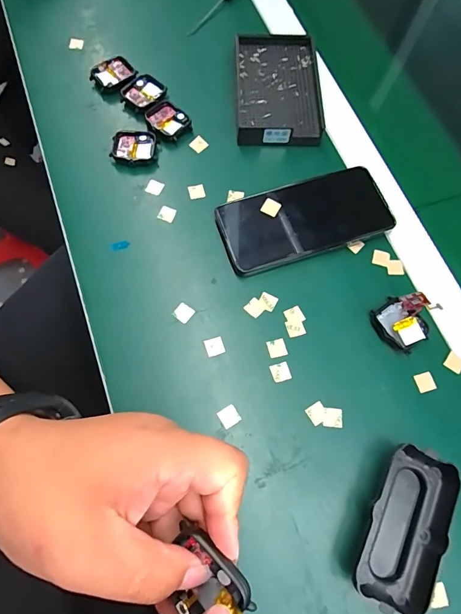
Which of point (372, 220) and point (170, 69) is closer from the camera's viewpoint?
point (372, 220)

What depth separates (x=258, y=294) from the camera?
13.85 inches

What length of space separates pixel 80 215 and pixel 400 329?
1.053ft

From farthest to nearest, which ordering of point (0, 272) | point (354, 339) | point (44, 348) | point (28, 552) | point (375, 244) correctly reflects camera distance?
point (0, 272)
point (44, 348)
point (375, 244)
point (354, 339)
point (28, 552)

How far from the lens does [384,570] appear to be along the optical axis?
274mm

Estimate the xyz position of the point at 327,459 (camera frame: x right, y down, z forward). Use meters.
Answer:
(0.079, 0.124, 0.303)

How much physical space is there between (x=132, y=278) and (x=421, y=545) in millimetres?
320

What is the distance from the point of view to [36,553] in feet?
0.470

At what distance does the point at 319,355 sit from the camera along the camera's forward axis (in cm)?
33.5

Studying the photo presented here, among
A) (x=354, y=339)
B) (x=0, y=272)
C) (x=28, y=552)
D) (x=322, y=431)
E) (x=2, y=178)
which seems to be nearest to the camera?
(x=28, y=552)

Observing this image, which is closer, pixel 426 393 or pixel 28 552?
pixel 28 552

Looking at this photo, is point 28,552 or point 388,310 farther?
point 388,310

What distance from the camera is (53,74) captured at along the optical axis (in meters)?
0.433

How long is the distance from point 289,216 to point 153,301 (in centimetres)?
15.5

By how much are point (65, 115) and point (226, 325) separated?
11.67 inches

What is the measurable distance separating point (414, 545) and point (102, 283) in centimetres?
33.4

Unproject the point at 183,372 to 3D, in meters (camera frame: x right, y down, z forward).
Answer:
(-0.041, 0.057, 0.325)

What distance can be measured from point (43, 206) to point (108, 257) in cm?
46.8

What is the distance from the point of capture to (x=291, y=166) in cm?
41.9

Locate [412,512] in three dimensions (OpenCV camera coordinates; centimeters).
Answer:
(14.1, 15.9, 28.8)

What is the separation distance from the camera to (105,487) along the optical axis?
0.153 metres

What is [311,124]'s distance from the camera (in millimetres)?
413

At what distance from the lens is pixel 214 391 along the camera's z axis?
318 mm
